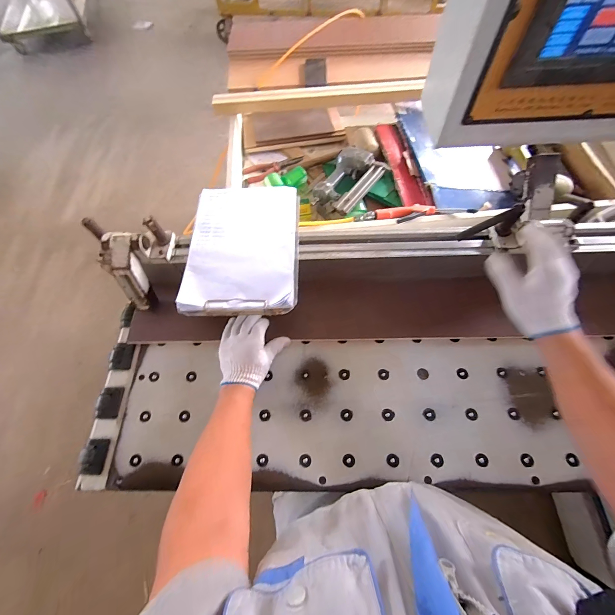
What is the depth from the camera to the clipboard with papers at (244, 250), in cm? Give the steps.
Edge pixels: (237, 188), (237, 314)
Physical size across the view ≈ 26.4 cm
Apparent size = 314 - 188 = 126 px
Focal length ≈ 300 px
Depth = focal length × physical size / apparent size = 300 × 26.4 / 126 = 62.9 cm
